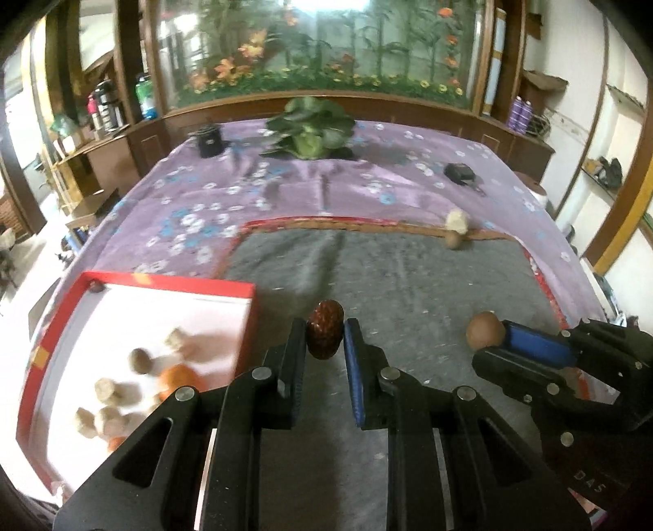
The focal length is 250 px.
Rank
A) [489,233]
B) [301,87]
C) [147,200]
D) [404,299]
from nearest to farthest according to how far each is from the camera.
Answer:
[404,299], [489,233], [147,200], [301,87]

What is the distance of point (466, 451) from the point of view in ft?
0.15

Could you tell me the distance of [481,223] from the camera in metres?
0.32

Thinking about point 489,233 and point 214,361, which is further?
point 489,233

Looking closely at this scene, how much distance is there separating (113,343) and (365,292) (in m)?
0.26

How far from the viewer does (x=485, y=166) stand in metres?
0.47

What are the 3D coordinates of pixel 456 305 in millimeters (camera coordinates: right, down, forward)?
(132, 39, 224)

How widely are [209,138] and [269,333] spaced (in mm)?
445

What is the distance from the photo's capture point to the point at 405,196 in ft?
1.11

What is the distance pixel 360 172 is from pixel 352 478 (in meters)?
0.41

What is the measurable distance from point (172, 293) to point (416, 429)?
9.59 inches

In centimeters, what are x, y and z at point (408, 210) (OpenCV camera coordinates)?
(11.5, -7.5, 31.9)

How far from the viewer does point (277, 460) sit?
13.3 centimetres

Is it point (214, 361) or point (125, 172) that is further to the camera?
point (125, 172)

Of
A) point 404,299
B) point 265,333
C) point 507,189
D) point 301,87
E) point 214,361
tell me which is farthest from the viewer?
point 301,87

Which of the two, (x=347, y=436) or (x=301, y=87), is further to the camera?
(x=301, y=87)

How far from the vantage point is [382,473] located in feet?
0.42

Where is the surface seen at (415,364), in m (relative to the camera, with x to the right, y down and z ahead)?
(0.075, 0.080, 0.186)

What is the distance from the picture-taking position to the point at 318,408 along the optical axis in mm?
162

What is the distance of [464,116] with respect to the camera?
3.542ft

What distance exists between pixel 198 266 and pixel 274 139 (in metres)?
0.25

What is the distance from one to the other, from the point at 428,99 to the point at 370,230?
4.253 ft

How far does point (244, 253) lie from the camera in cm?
26.1
